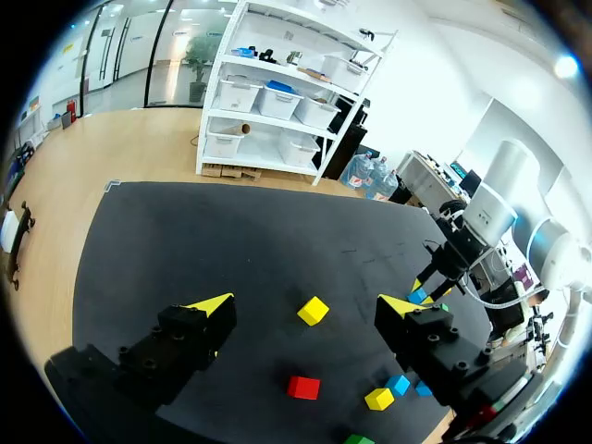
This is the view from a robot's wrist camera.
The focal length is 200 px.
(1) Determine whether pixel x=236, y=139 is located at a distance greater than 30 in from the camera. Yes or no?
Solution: Yes
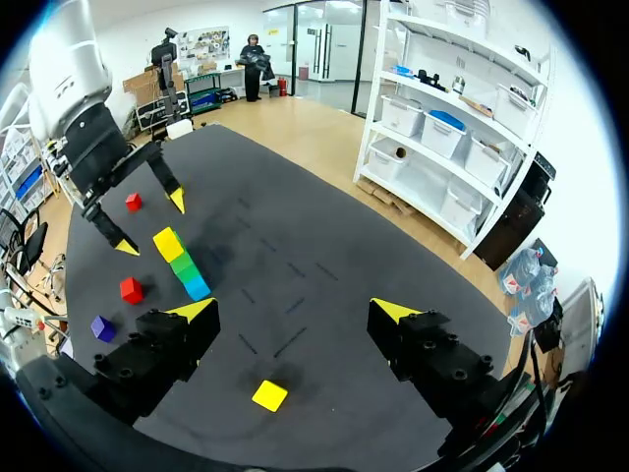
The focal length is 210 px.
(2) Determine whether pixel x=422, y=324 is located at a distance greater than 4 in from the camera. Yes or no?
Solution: No
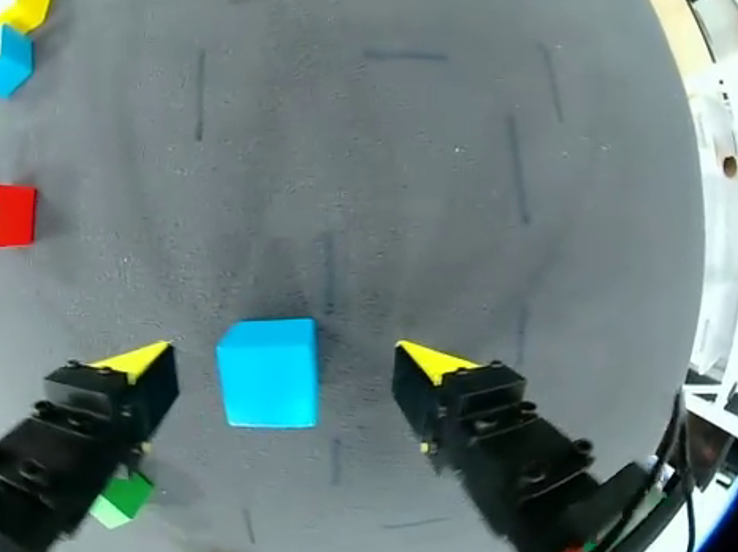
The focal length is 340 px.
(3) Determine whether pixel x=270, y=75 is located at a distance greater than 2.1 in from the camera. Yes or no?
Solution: Yes
